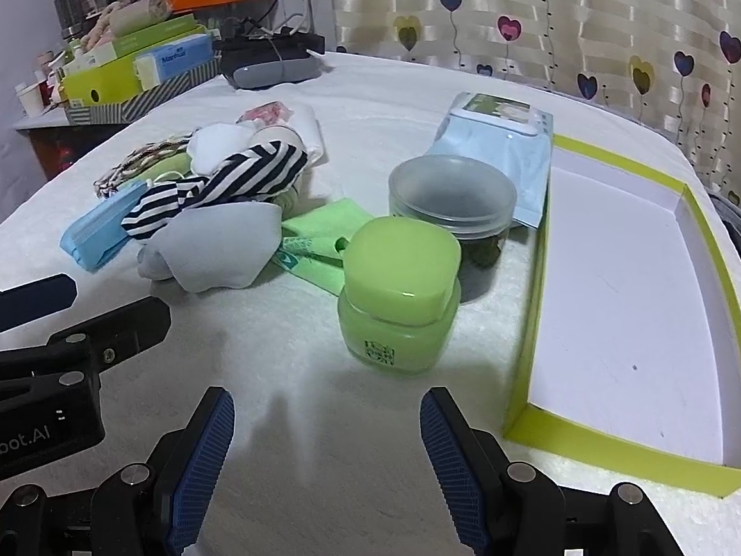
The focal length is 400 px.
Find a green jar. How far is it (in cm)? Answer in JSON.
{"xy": [402, 293], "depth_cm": 14.7}
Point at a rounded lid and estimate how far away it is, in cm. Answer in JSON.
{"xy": [462, 195], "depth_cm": 18.9}
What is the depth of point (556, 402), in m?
0.162
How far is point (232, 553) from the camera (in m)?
0.133
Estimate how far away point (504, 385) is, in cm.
17.5
